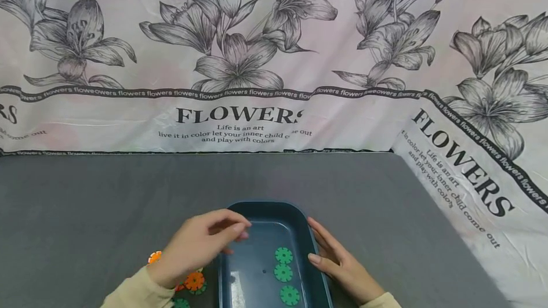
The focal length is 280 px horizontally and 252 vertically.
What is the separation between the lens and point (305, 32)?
525 millimetres

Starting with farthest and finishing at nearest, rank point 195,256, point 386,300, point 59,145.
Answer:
point 59,145
point 386,300
point 195,256

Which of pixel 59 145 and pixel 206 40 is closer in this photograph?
pixel 206 40

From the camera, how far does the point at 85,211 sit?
0.523m

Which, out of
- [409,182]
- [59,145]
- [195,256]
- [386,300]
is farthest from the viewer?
[409,182]

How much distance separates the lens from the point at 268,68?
56.7 centimetres

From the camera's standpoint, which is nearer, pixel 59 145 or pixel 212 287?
pixel 212 287

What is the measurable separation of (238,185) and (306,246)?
19.7cm

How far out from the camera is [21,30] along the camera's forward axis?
1.268 feet

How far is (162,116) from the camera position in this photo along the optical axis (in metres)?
0.585

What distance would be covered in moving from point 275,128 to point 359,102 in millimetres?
203

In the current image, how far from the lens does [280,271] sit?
52.1 cm

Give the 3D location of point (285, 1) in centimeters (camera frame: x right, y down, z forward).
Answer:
(1.9, -28.7, 47.0)

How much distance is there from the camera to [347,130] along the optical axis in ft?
2.421

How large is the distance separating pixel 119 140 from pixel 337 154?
0.554m

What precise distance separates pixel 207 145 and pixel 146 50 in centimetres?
28.7

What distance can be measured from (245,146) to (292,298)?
37.0 cm

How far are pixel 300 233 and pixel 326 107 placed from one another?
31.1 centimetres

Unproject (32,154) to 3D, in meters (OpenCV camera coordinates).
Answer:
(-0.567, 0.003, 0.587)

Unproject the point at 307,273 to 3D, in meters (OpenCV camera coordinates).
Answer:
(0.055, 0.232, 0.526)

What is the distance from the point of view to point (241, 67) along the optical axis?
0.540 meters

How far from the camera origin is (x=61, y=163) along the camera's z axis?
59.2 cm

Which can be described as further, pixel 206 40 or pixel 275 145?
pixel 275 145
